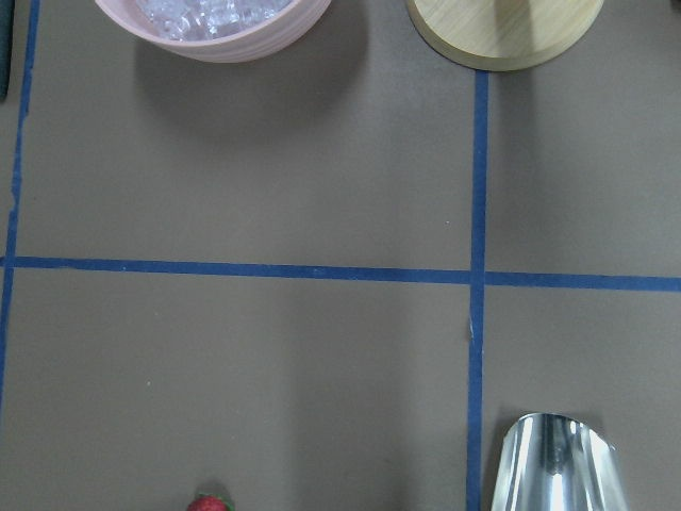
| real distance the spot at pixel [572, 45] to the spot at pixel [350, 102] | 17 cm. |
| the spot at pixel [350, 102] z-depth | 39 cm. |
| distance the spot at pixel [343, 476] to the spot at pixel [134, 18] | 37 cm. |
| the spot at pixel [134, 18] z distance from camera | 35 cm. |
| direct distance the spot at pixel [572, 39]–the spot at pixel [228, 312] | 33 cm. |
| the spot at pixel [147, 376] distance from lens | 40 cm. |
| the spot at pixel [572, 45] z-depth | 37 cm. |
